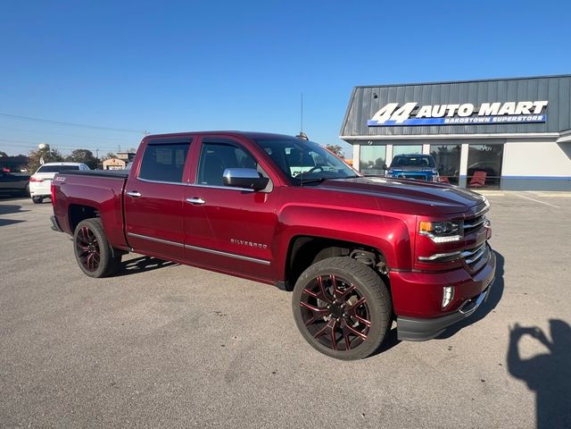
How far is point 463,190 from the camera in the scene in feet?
12.9

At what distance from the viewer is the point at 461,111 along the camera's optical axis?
71.3ft

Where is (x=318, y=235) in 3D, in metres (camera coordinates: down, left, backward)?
(0.17, -0.27, -3.21)

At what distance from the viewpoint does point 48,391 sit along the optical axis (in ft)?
9.07

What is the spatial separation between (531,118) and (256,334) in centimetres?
2252

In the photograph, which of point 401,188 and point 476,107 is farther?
point 476,107

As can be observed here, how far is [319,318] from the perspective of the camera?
3389mm

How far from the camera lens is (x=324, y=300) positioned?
130 inches

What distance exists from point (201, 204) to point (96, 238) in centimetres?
203

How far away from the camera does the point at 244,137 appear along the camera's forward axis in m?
3.98

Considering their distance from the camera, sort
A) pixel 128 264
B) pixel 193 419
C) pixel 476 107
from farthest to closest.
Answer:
pixel 476 107 > pixel 128 264 > pixel 193 419

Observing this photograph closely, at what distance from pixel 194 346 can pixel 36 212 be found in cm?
1219

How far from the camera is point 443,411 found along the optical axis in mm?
2570

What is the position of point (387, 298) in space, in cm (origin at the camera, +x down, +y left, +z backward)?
(65, -79, -304)

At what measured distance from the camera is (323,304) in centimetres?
335

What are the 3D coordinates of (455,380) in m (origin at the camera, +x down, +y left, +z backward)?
(1.24, -1.27, -2.93)

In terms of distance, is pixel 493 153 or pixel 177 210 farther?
pixel 493 153

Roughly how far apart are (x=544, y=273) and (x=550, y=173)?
1931 cm

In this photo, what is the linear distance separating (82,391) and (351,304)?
2068mm

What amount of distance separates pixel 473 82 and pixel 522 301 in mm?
20955

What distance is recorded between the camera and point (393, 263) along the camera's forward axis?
9.50 ft

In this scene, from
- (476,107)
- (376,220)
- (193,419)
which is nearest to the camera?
(193,419)

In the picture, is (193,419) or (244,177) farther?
(244,177)
